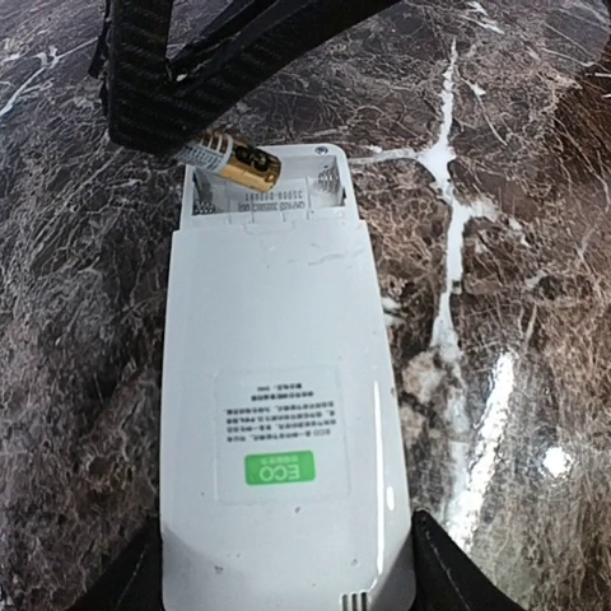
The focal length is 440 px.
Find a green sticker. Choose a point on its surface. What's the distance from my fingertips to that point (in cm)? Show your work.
Where the fingertips would meet: pixel (289, 538), depth ≈ 9.2 cm
Green sticker: pixel (288, 467), depth ≈ 8.7 cm
Forward = object depth − fingertip depth = 8.7 − 9.2 = -0.5 cm
Right of the fingertips ≈ 0.0 cm
Down from the fingertips ≈ -2.0 cm
Total distance = √(forward² + right² + down²) = √((-0.5)² + 0.0² + (-2.0)²) = 2.1 cm
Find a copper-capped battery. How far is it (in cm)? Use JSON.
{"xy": [243, 164], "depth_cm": 10.6}
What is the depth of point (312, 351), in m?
0.099
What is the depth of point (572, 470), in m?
0.097
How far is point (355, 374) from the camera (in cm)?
9.6
